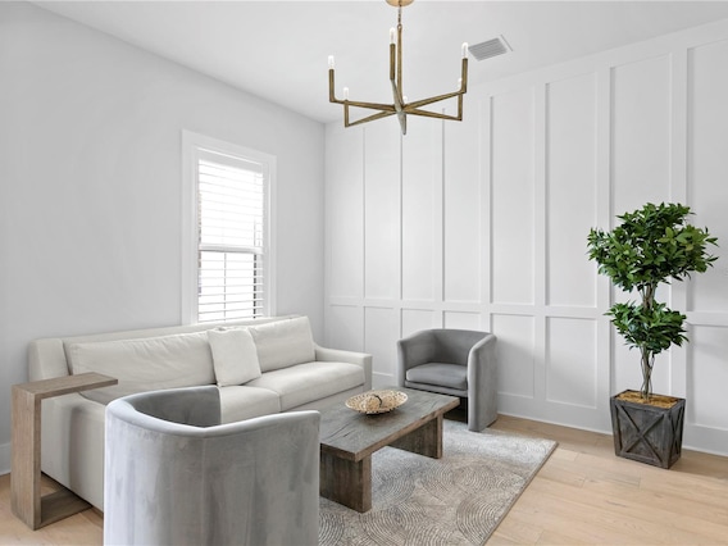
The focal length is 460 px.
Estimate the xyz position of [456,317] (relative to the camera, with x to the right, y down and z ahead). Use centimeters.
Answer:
(86, 41, 429)

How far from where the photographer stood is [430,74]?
3929 mm

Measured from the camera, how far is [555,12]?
3034 millimetres

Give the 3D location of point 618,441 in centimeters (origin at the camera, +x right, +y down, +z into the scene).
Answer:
(172, 114, 315)

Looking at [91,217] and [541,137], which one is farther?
[541,137]

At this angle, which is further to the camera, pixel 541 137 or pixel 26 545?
pixel 541 137

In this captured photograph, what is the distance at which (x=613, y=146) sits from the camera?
3555mm

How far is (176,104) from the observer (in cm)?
370

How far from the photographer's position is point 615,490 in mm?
2667

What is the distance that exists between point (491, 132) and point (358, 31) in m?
1.51

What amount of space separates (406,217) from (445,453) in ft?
7.54

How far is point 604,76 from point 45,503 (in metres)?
4.58

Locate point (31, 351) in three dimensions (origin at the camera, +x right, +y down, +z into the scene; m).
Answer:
(-2.04, 0.48, 2.81)

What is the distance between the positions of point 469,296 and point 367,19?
95.0 inches

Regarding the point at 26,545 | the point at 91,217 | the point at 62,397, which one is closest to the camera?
the point at 26,545

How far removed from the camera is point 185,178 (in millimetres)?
3763

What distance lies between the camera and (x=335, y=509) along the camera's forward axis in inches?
95.4

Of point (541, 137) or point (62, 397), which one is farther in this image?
point (541, 137)

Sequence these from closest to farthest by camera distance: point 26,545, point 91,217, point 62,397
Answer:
point 26,545, point 62,397, point 91,217

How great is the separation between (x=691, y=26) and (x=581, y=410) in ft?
9.46

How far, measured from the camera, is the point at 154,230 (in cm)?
356

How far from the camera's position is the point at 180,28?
10.5 feet

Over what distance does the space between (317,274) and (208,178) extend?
167 centimetres
